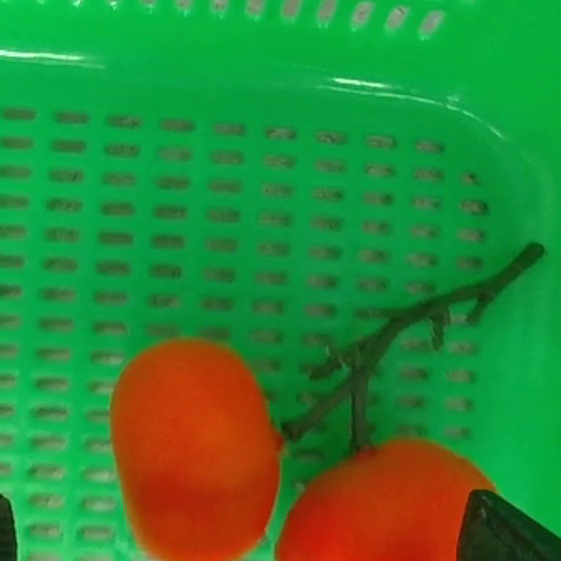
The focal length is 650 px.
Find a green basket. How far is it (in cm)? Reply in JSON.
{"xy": [14, 135], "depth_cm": 14.4}
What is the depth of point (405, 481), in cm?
12.2
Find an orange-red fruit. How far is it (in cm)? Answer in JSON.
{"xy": [195, 440], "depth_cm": 11.2}
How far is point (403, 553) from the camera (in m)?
0.115
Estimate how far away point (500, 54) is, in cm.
13.5
